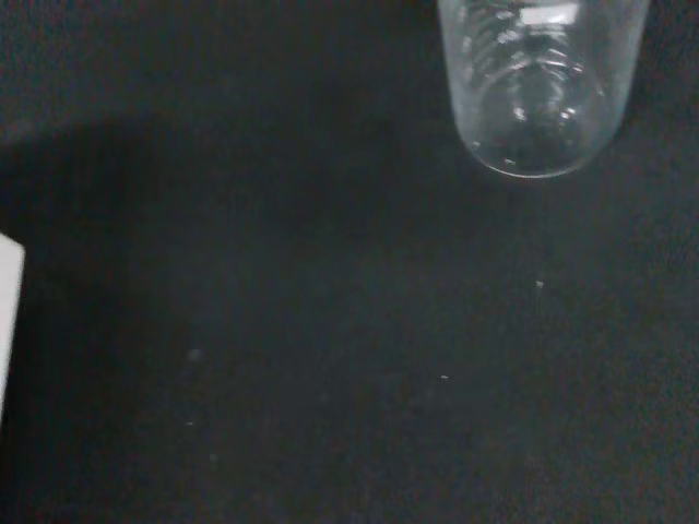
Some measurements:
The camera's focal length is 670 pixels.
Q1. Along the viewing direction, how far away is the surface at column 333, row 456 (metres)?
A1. About 0.19 metres.

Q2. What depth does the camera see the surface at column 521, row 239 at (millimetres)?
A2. About 202 millimetres.

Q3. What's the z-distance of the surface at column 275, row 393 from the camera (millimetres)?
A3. About 200 millimetres.

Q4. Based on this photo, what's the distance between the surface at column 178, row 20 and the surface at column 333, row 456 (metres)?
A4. About 0.19 metres.

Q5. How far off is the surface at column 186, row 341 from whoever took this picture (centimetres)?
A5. About 21 centimetres.

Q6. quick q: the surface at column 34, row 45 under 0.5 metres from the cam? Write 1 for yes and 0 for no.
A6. 1

